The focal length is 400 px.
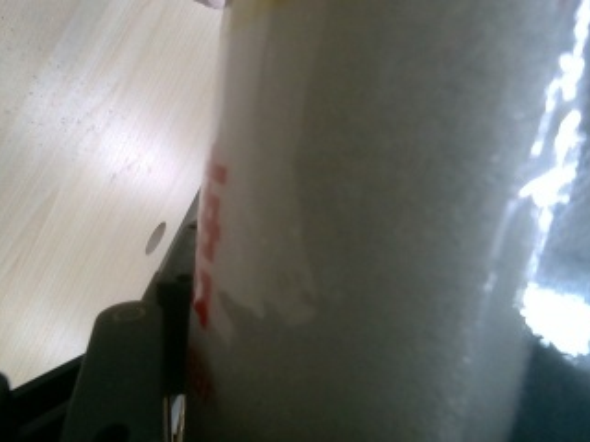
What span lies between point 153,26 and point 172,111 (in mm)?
110

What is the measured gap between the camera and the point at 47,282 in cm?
31.4

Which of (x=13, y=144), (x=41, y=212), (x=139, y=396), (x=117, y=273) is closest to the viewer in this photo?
(x=139, y=396)

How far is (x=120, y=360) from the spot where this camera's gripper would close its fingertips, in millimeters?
58

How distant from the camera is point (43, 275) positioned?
30.5 centimetres

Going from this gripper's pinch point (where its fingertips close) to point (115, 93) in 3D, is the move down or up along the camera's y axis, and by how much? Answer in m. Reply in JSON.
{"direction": "up", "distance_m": 0.101}

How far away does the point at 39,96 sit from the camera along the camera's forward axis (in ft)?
0.696

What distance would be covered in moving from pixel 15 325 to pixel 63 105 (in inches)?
7.29

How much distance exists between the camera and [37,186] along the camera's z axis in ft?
0.811

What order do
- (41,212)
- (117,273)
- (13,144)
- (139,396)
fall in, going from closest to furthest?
(139,396) → (13,144) → (41,212) → (117,273)

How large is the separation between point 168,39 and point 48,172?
0.147 metres

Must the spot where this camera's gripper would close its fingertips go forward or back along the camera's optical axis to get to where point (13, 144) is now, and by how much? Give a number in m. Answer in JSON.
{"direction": "forward", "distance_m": 0.097}

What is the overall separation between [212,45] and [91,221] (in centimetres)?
22.0

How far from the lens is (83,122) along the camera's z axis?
263mm

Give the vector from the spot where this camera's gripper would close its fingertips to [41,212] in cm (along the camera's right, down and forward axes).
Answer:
(-17.5, -1.2, 15.1)

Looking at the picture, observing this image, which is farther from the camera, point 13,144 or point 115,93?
point 115,93

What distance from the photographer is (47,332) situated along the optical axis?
1.162 feet

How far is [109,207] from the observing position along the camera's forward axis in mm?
361

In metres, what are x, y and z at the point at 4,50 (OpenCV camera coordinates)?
(-0.138, -0.081, 0.177)

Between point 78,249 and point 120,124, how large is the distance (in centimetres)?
12.0

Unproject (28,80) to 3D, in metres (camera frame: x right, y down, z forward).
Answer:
(-0.142, -0.075, 0.199)

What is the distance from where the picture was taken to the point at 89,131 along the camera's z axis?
0.274 m

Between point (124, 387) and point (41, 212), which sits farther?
point (41, 212)

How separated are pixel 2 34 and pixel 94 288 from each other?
0.302 meters

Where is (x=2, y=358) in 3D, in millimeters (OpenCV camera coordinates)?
(-238, 113, 303)

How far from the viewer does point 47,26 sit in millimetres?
195

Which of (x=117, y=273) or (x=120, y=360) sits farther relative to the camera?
(x=117, y=273)
